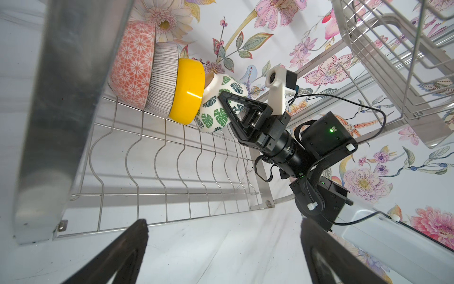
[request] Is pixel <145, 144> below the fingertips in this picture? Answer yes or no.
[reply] No.
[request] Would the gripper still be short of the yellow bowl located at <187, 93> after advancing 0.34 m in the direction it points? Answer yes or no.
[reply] No.
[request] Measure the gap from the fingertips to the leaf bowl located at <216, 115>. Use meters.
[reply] Approximately 0.18 m.
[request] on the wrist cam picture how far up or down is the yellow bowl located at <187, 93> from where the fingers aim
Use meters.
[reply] Approximately 0.04 m up.
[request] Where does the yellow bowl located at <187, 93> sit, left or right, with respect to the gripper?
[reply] The answer is left.
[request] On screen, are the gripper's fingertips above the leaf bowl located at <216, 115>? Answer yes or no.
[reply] No.
